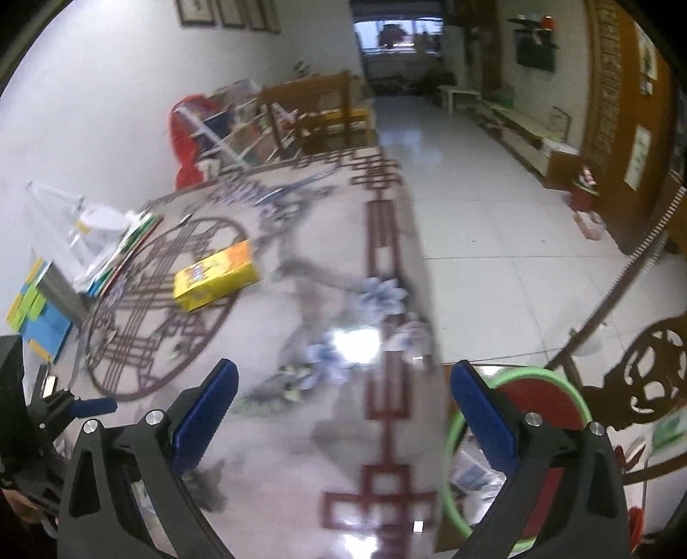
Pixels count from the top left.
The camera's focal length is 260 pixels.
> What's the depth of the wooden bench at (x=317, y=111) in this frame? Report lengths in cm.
98.1 centimetres
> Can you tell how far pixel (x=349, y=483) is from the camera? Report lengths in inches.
7.4 inches
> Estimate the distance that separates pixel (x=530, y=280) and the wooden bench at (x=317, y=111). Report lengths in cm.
135.7 centimetres
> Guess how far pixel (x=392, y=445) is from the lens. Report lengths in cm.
20.5 centimetres
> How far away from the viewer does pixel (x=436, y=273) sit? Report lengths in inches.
51.1 inches
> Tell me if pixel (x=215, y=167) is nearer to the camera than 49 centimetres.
No
